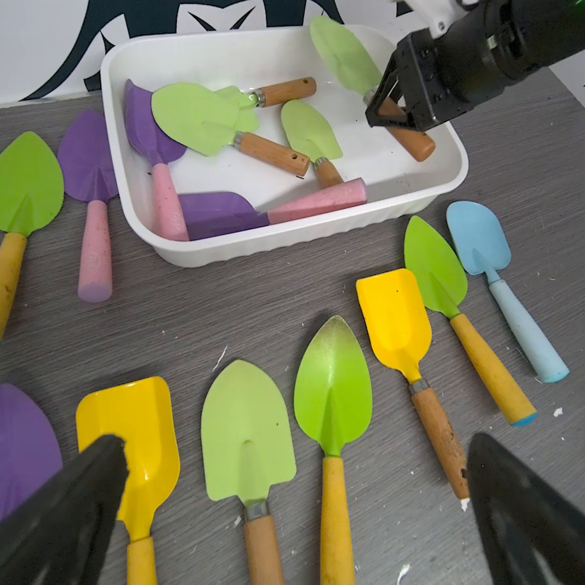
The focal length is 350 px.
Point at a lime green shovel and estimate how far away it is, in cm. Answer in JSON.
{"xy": [244, 417], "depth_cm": 29.8}
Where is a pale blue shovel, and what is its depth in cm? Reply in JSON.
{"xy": [476, 230], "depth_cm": 42.6}
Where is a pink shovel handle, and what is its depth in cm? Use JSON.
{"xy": [96, 256], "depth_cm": 30.8}
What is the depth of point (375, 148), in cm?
46.0
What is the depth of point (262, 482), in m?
0.278
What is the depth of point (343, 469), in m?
0.286
